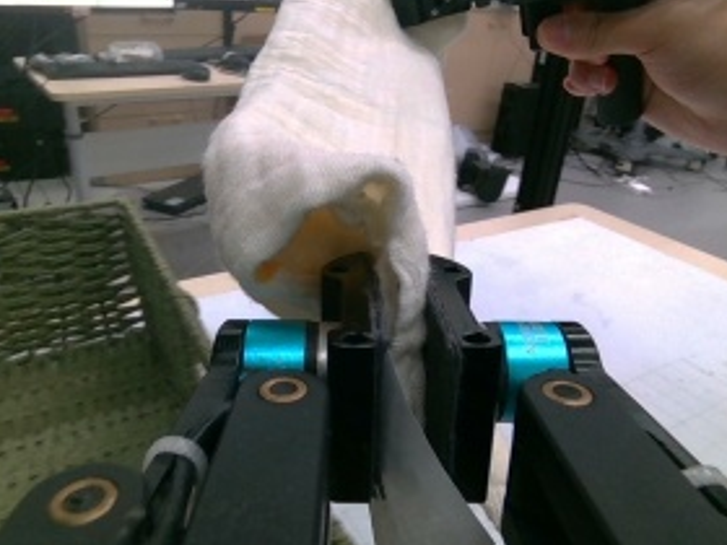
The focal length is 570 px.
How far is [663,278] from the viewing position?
2.060 feet

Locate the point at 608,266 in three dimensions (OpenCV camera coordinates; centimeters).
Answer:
(27.4, -0.7, 64.5)

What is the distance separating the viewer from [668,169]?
3.574 meters

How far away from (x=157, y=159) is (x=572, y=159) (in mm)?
2672

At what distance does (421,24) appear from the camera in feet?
0.950

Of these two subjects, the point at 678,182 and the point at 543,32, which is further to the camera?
the point at 678,182

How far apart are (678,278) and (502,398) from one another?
635mm

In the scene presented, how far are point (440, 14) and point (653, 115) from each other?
5.30 inches

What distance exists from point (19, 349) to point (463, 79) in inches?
131.80

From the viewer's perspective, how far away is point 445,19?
29.0cm

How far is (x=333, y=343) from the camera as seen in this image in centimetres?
8.1

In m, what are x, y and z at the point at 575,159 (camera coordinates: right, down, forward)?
(1.335, -0.715, 3.636)

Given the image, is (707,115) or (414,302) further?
(707,115)

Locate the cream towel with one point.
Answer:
(357,133)

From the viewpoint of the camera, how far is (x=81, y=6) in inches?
58.40

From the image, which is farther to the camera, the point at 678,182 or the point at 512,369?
the point at 678,182

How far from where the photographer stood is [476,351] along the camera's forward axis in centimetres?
8.2

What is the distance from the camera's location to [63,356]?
40.7 centimetres
